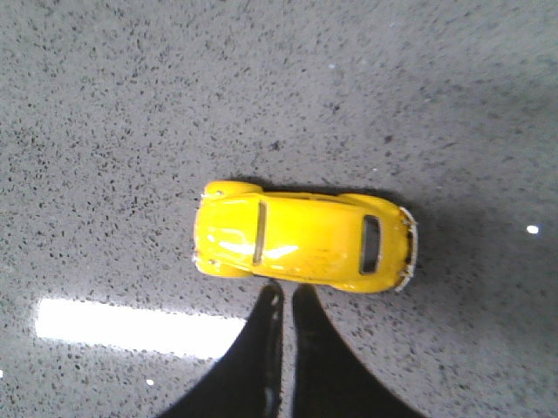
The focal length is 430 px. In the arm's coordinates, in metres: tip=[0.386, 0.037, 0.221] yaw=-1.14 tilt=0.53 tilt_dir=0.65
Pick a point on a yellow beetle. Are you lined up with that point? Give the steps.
Yellow beetle: pixel (351, 243)
Going straight down, the gripper lands at: (309, 291)
Offset right in the picture ~ 0.022 m
Offset up in the picture ~ 0.023 m
Picture right, in the arm's axes = (cos(yaw), sin(yaw)) = (cos(-1.14), sin(-1.14)) = (0.418, -0.909)
Picture up, in the arm's axes = (-sin(yaw), cos(yaw)) = (0.909, 0.418)
Move = offset right * picture right + offset up * picture up = 0.022 * (0.418, -0.909) + 0.023 * (0.909, 0.418) = (0.030, -0.010) m
Goal = tip + move = (0.386, 0.037) + (0.030, -0.010) = (0.416, 0.027) m
Length of the move = sqrt(0.030**2 + (-0.010)**2) = 0.032 m
Lined up (within 0.02 m)? 0.032 >= 0.02, so no
